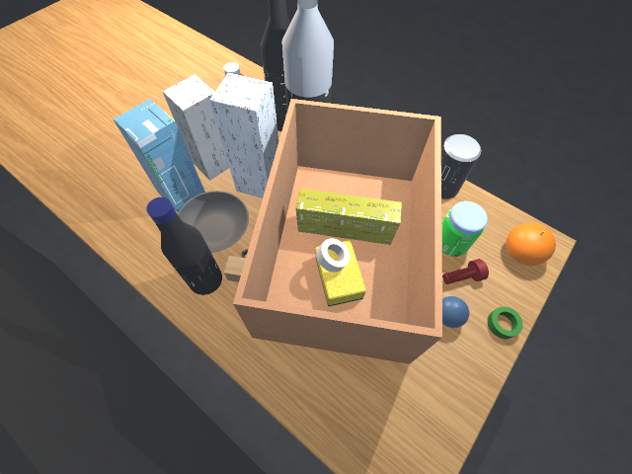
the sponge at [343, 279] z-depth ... 24.2 inches
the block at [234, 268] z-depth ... 24.9 inches
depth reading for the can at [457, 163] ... 25.7 inches
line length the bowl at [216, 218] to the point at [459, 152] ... 18.4 inches
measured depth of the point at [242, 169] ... 26.8 inches
